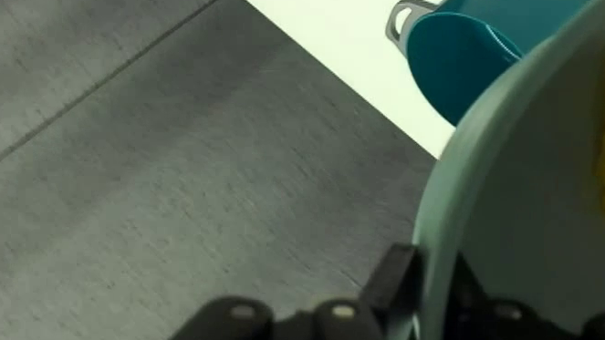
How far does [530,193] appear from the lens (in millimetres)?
184

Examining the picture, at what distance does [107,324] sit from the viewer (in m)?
0.908

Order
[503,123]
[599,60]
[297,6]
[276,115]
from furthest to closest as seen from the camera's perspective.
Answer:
[276,115]
[297,6]
[599,60]
[503,123]

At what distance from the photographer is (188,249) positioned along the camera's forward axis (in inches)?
37.28

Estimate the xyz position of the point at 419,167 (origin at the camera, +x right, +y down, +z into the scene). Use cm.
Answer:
(17.4, -0.3, 100.6)

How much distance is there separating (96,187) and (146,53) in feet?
0.744

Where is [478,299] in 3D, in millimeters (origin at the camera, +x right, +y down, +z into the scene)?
(35, 26, 134)

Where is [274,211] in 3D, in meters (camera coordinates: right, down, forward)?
(-0.042, 0.060, 0.970)

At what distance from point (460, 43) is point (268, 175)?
1.756 ft

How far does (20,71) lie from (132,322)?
0.426 metres

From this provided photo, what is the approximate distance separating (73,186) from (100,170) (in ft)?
0.148

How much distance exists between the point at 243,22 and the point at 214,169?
0.248 meters

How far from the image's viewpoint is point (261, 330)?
0.385 feet

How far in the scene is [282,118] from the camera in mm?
1018

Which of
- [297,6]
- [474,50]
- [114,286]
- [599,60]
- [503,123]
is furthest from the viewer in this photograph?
[114,286]

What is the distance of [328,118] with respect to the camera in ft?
3.352

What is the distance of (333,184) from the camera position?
0.988m

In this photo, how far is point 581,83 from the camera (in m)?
0.177

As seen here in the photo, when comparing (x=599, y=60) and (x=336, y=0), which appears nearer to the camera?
(x=599, y=60)

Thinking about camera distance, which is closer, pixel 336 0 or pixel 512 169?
pixel 512 169

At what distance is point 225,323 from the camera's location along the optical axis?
0.394ft

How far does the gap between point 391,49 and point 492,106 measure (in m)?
0.530

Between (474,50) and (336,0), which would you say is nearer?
(474,50)
